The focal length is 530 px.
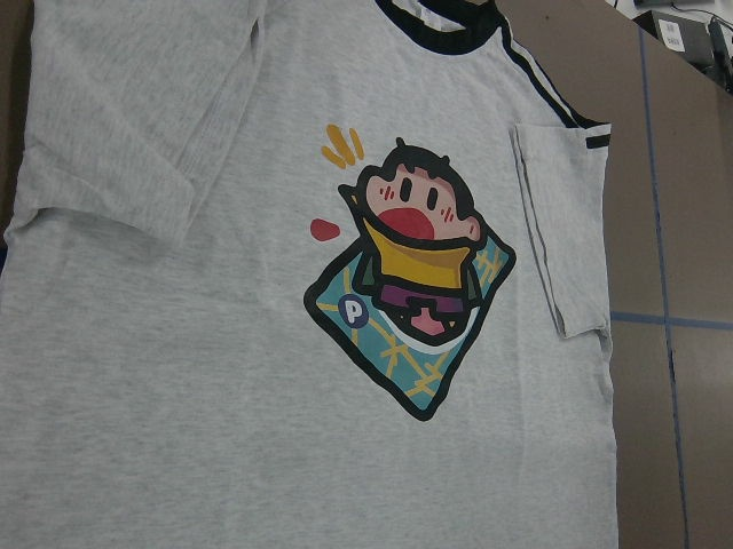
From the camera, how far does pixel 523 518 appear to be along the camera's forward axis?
446mm

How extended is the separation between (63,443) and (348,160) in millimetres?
248

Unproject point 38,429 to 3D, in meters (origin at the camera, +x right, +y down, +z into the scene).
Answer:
(-0.156, 0.072, 0.251)

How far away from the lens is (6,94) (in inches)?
10.41

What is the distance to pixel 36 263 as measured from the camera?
0.851 ft

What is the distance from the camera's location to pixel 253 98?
345mm

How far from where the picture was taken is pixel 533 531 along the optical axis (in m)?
0.451

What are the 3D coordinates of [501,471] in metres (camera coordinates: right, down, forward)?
(0.110, 0.160, 0.438)

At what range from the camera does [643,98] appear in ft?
2.278

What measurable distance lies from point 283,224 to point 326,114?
0.301ft

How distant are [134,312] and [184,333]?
0.029 meters

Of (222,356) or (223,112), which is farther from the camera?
(223,112)

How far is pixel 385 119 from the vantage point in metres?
0.412

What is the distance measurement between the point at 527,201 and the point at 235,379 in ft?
1.073

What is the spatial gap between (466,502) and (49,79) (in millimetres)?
390

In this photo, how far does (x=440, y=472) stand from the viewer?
0.398m

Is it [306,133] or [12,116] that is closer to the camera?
[12,116]

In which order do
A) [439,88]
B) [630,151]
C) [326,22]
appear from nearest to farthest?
[326,22], [439,88], [630,151]

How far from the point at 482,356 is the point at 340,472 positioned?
0.162 m

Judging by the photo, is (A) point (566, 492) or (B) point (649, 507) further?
(B) point (649, 507)

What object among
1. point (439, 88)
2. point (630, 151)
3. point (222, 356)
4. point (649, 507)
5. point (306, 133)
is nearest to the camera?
point (222, 356)

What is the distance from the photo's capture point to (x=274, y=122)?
35.2 centimetres

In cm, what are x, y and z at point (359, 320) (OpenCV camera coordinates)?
(-0.6, 3.0, 37.1)
